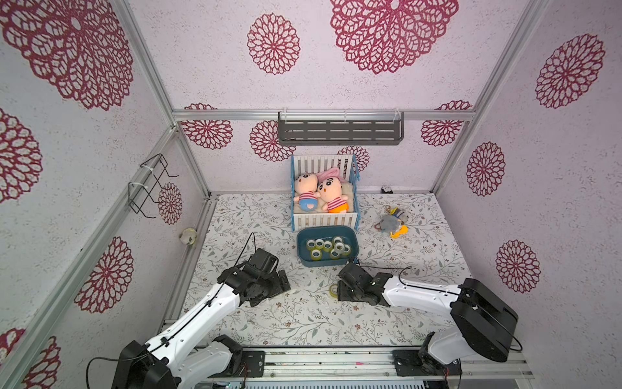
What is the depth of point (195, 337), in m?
0.463
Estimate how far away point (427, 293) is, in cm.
52.3
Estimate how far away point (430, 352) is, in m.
0.636
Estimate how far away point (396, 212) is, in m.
1.105
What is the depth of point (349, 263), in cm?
72.3
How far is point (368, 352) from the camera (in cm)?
78.7
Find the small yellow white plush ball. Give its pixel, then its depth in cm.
(189, 235), 104.7 cm
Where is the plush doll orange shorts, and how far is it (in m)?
(330, 191), 1.042 m
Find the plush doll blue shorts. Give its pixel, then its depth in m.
(306, 187), 1.082 m
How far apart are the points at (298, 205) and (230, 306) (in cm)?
60.8
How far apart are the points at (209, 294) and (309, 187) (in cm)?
67.0
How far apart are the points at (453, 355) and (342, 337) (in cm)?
33.5
